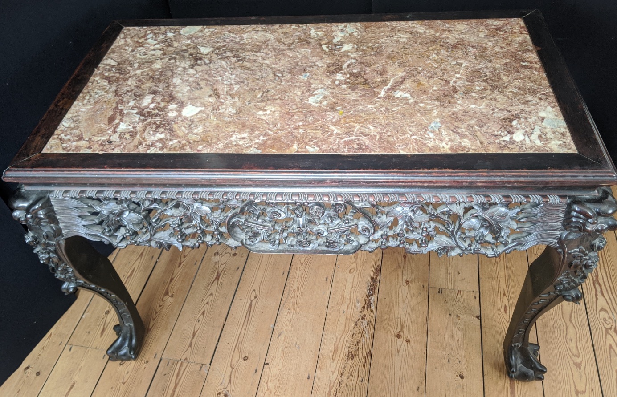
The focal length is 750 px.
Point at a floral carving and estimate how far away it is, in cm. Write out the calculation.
Location: (310, 221)
Edge pixels: (59, 217), (558, 228)
Apparent size = √((558 − 59)² + (228 − 217)²) = 499 px
Physical size ≈ 106.8 cm
Distance = focal length × physical size ÷ apparent size = 750 × 106.8 ÷ 499 = 160.5 cm
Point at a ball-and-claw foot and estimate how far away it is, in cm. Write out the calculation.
Location: (123, 344)
Edge pixels: (120, 360), (128, 326)
Apparent size = √((128 − 120)² + (360 − 326)²) = 35 px
Physical size ≈ 8.9 cm
Distance = focal length × physical size ÷ apparent size = 750 × 8.9 ÷ 35 = 190.7 cm
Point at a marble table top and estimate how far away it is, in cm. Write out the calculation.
Location: (317, 92)
Edge pixels: (76, 100), (550, 89)
Apparent size = √((550 − 76)² + (100 − 89)²) = 474 px
Physical size ≈ 106.7 cm
Distance = focal length × physical size ÷ apparent size = 750 × 106.7 ÷ 474 = 168.8 cm
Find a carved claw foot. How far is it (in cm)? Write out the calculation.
Location: (524, 363)
Edge pixels: (509, 346), (541, 379)
Apparent size = √((541 − 509)² + (379 − 346)²) = 46 px
Physical size ≈ 11.2 cm
Distance = focal length × physical size ÷ apparent size = 750 × 11.2 ÷ 46 = 182.6 cm
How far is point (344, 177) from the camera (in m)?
1.496
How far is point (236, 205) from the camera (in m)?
1.581
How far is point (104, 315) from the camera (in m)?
2.067
